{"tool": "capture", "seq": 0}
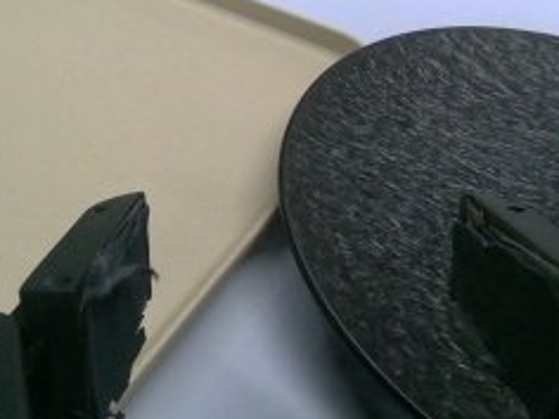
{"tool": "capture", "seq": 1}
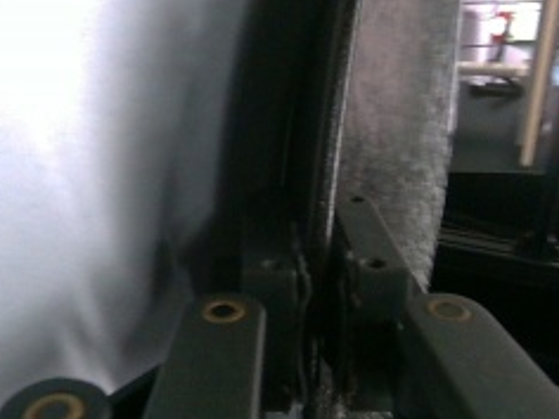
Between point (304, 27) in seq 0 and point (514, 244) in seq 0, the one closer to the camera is point (514, 244) in seq 0.
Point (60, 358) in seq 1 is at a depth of 7 cm.
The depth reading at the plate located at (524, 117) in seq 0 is 23 cm.
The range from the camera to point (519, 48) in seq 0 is 25 cm.
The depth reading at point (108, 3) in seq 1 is 7 cm.
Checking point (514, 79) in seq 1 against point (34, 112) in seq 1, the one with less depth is point (34, 112) in seq 1.
